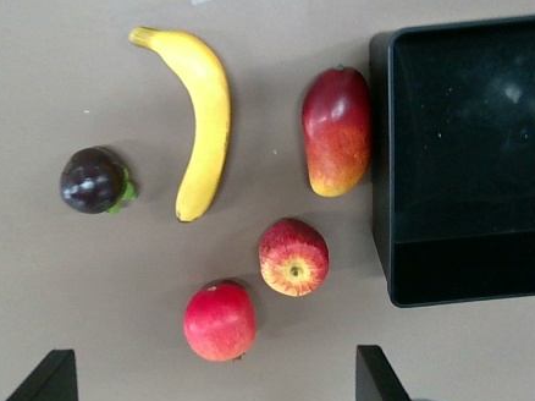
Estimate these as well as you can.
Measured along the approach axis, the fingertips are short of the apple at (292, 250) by 11 inches.
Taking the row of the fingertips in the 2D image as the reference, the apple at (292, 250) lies above it.
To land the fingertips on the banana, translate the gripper 2 inches to the left, 6 inches up and 11 inches forward.
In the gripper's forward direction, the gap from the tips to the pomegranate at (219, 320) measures 12 inches.
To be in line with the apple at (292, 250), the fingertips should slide 2 inches to the right.
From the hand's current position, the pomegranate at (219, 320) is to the left.
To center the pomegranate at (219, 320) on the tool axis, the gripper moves 1 inch to the left and 4 inches down.
